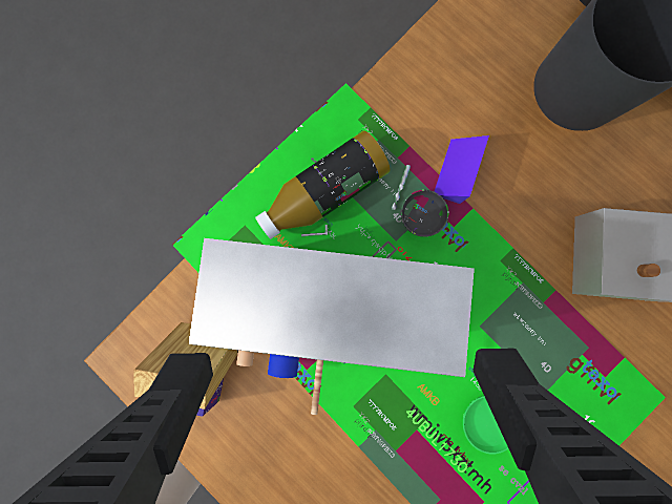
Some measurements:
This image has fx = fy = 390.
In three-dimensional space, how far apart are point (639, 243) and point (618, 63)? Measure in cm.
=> 23.2cm
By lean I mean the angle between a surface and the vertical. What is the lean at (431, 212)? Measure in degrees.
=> 90°
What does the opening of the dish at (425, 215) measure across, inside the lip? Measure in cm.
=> 5.3cm
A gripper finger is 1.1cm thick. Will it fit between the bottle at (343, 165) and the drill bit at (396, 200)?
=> yes
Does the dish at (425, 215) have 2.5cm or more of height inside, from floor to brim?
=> no
